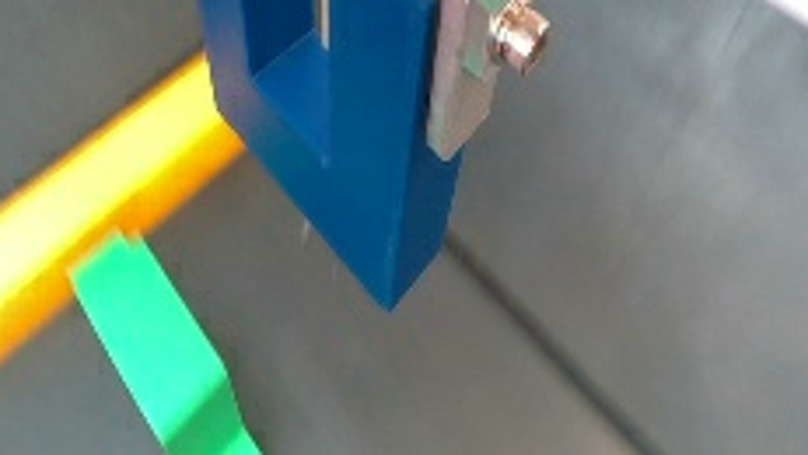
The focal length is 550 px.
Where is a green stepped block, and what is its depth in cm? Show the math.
Location: (180, 386)
Edges: (164, 444), (236, 401)
Size in the image = sqrt((236 - 164)^2 + (444 - 401)^2) = 84 px
Real size ≈ 3.4 cm
Distance = focal length * real size / size in the image = 550 * 3.4 / 84 = 22.3 cm
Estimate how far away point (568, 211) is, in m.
0.319
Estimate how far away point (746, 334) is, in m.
0.280
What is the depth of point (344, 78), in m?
0.158
